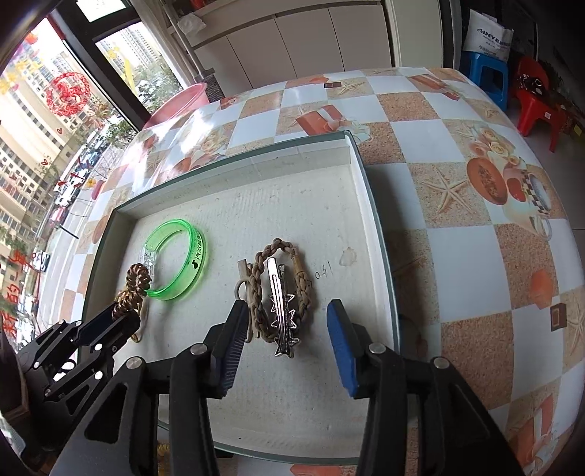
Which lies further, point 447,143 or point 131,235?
point 131,235

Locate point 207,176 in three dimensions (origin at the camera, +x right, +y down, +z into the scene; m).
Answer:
(-0.074, -0.069, 0.195)

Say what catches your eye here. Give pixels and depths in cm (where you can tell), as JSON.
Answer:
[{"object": "beige clip", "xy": [243, 278], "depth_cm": 15.0}, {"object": "table", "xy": [457, 256], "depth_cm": 12.1}, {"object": "green bangle", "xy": [187, 266]}, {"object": "braided brown bracelet", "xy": [263, 278]}, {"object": "silver star hair clip", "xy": [280, 304], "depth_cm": 13.2}]

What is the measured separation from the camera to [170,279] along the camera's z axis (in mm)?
183

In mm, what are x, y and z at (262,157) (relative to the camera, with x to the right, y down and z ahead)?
(-20, -78, 178)

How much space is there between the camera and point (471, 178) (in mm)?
137

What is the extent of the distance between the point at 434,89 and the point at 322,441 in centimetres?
38.9

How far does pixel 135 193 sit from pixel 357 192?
316 millimetres

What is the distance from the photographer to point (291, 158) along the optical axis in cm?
17.7

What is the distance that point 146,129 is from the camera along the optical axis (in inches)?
15.92

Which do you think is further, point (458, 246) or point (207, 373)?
point (458, 246)

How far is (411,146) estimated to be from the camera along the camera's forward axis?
0.169 meters

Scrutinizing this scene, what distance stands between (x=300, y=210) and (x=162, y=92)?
4.884 ft

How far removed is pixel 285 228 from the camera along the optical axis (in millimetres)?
169

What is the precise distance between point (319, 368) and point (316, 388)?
13 mm

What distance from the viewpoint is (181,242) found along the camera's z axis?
0.198 meters

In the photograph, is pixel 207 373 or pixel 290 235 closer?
pixel 207 373

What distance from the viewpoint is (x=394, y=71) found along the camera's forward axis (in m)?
0.241
